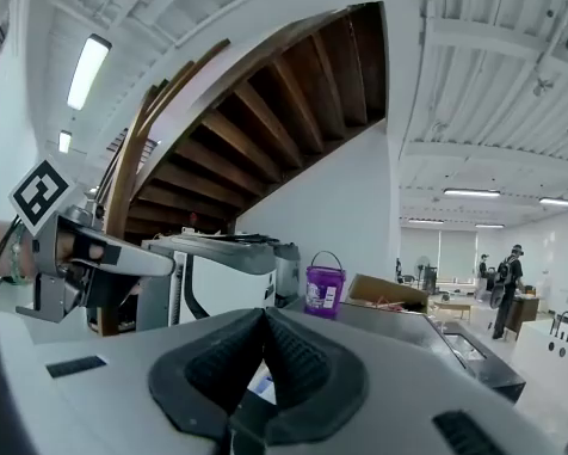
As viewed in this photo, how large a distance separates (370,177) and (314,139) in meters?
0.693

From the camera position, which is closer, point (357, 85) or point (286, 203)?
point (357, 85)

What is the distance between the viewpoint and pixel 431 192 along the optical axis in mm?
3437

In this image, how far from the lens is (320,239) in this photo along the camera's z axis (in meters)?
1.860

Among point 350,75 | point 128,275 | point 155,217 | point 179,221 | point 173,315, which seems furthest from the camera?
point 179,221

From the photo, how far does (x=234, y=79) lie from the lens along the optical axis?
2.636 ft

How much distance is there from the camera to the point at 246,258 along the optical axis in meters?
0.755

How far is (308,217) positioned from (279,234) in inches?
14.47

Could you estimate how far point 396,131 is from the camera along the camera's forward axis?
1636 mm

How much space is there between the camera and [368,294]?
1.186 meters

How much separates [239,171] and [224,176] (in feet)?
0.644

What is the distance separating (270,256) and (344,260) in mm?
1105

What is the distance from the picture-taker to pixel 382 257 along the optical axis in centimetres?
165.4

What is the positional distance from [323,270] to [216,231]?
6.202 ft

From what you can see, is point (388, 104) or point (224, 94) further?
point (388, 104)

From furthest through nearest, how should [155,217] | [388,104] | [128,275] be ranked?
[155,217], [388,104], [128,275]

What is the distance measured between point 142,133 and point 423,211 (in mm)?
6103

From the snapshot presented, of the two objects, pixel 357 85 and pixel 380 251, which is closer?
pixel 357 85

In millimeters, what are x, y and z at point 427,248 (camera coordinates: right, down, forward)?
(4795, 740, 5202)

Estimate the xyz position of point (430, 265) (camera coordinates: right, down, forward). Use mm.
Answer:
(4905, 1299, 5162)

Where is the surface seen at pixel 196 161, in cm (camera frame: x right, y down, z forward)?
(-65.1, -49.1, 120.3)

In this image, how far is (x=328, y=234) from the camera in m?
1.837

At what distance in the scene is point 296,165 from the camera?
1.871 meters
